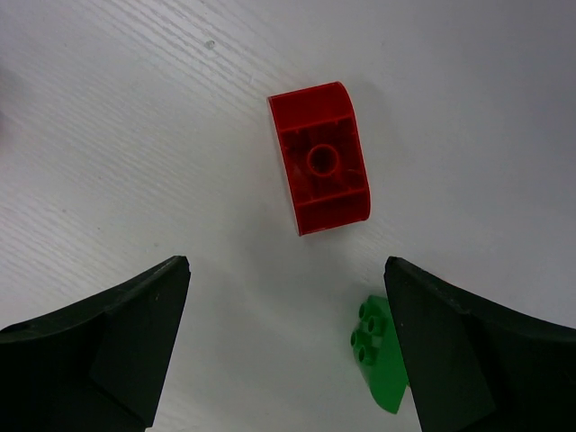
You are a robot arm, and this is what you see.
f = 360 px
If this photo were rotated 180 degrees, which would then sit nearer the bottom edge, the upturned red brick @ (321, 169) or the green brick @ (382, 355)? The upturned red brick
With x increasing rightward, is the step dx from the green brick @ (382, 355) to the image centre positive? No
A scanner reads this picture one horizontal line at a time, beginning with the top line. Which of the upturned red brick @ (321, 169) or the green brick @ (382, 355) does it reach first? The upturned red brick
